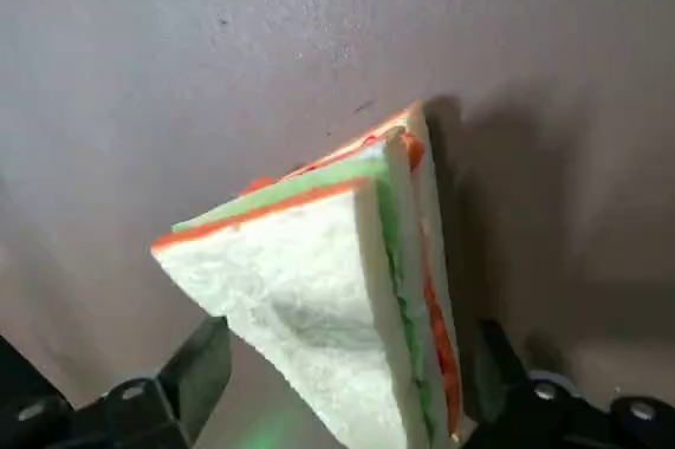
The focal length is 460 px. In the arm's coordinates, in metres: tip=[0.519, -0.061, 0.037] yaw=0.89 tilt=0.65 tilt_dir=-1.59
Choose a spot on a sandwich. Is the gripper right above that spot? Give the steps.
Sandwich: at (303, 290)
Going straight down, the gripper lands at: (354, 327)
Gap right in the picture: about -0.009 m
Gap up in the picture: about 0.024 m
Picture right, in the arm's axes = (cos(yaw), sin(yaw)) = (cos(0.89), sin(0.89)) = (0.629, 0.777)
Picture up, in the arm's axes = (-sin(yaw), cos(yaw)) = (-0.777, 0.629)
Move = gap right * picture right + gap up * picture up = -0.009 * (0.629, 0.777) + 0.024 * (-0.777, 0.629) = (-0.024, 0.008) m
New position = tip + move = (0.519, -0.061) + (-0.024, 0.008) = (0.495, -0.053) m
Distance to move = sqrt((-0.024)^2 + 0.008^2) = 0.025 m
Lined up (within 0.02 m)? 0.025 >= 0.02, so no
